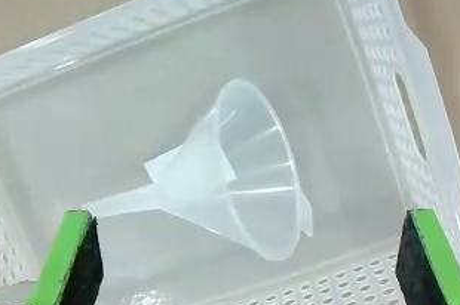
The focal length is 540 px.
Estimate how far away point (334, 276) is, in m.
0.336
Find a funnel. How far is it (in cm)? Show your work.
Pixel: (227, 179)
Opposite edges: (173, 150), (267, 258)
Size in the image = √((267 − 173)² + (258 − 150)²) = 143 px
Physical size ≈ 9.6 cm
Depth = focal length × physical size / size in the image = 540 × 9.6 / 143 = 36.3 cm
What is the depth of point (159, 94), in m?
0.337
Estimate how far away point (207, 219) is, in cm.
34.4
